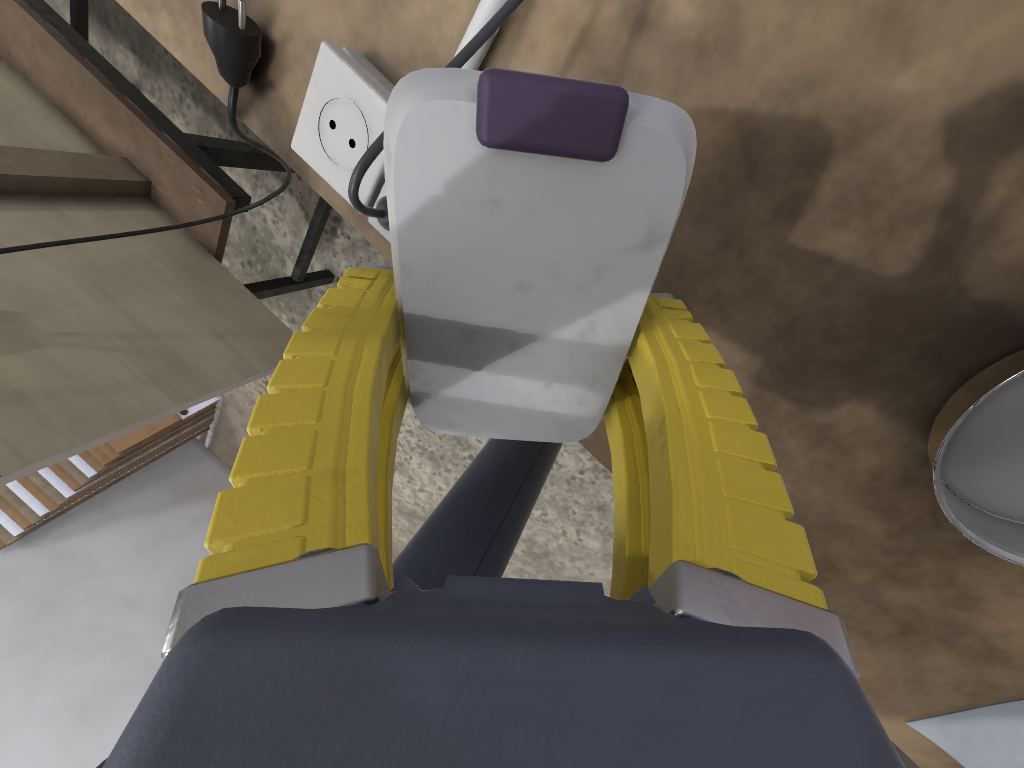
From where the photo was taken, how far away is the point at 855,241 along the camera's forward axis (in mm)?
222

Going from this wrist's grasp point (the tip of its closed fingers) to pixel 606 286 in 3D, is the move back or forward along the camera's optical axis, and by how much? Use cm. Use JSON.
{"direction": "back", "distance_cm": 4.0}

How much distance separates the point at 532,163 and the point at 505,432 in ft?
0.30

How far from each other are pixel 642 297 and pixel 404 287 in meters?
0.07

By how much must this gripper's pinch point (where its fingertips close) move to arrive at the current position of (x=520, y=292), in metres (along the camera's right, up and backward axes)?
(0.002, 0.008, 0.038)

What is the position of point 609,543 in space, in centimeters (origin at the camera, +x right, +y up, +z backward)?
(39.2, -64.1, -151.9)

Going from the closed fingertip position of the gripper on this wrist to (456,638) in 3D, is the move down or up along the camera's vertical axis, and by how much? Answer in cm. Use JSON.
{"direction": "down", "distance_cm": 5.0}

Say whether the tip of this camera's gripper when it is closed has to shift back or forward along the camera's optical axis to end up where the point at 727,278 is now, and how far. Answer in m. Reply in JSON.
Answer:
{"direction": "forward", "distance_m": 0.107}

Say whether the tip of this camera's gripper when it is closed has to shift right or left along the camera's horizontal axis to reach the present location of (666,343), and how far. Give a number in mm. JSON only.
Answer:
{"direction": "right", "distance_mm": 45}

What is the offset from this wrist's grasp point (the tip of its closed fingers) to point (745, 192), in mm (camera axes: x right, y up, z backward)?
(142, 99, -86)

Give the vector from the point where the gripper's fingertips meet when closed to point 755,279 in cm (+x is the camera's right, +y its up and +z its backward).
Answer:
(15.9, 5.0, -10.1)

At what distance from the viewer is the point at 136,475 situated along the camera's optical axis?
6.870ft

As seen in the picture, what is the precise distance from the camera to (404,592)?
0.06m

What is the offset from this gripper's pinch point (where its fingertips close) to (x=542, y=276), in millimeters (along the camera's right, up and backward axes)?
(8, 11, 41)

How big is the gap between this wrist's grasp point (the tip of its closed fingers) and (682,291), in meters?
0.17

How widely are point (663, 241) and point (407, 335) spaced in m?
0.08

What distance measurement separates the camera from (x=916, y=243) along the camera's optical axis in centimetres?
21.3

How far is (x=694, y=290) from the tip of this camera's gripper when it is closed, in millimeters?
178

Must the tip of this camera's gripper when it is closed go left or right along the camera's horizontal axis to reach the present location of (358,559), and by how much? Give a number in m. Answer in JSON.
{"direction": "left", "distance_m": 0.023}

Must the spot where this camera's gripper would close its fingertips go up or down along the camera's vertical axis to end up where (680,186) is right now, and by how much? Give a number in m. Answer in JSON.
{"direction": "up", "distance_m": 0.029}
